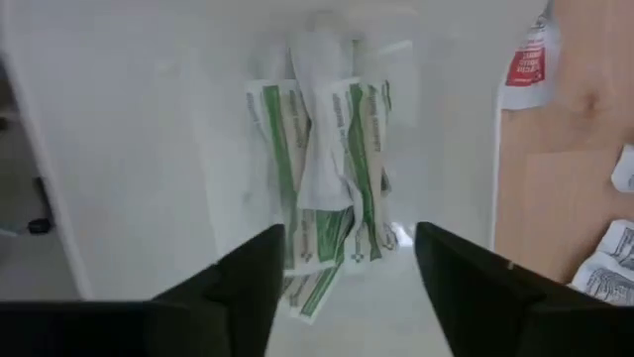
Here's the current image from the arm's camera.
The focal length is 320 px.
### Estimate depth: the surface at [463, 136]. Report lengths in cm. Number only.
15.2

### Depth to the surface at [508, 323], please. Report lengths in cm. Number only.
6.1

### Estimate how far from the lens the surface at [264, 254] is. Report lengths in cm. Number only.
8.0

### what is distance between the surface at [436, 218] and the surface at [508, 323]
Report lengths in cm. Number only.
10.6

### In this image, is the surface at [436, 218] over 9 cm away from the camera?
Yes

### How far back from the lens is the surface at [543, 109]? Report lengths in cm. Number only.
14.4

